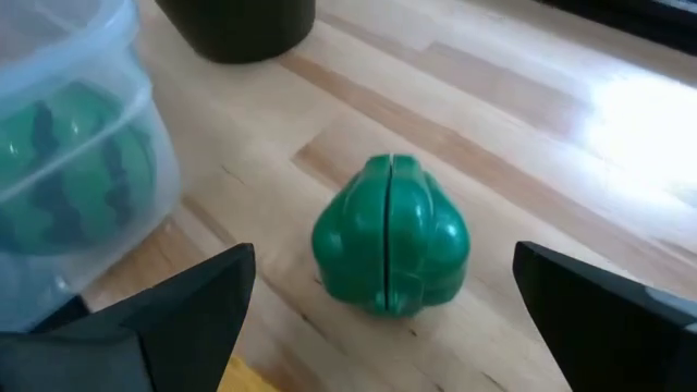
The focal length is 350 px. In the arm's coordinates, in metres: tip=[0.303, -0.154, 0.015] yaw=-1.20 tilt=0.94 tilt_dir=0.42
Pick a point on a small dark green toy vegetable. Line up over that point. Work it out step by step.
Small dark green toy vegetable: pixel (389, 249)
Where the gripper would land: (389, 256)
Gap right in the picture: about -0.001 m
Gap up in the picture: about -0.004 m
Picture right, in the arm's axes = (cos(yaw), sin(yaw)) = (cos(-1.20), sin(-1.20)) = (0.362, -0.932)
Picture up, in the arm's axes = (-sin(yaw), cos(yaw)) = (0.932, 0.362)
Move = gap right * picture right + gap up * picture up = -0.001 * (0.362, -0.932) + (-0.004) * (0.932, 0.362) = (-0.004, -0.001) m
Goal = tip + move = (0.303, -0.154) + (-0.004, -0.001) = (0.299, -0.155) m
Length of the move = sqrt((-0.004)^2 + (-0.001)^2) = 0.004 m
Lined up already (within 0.02 m)? 0.004 < 0.02, so yes
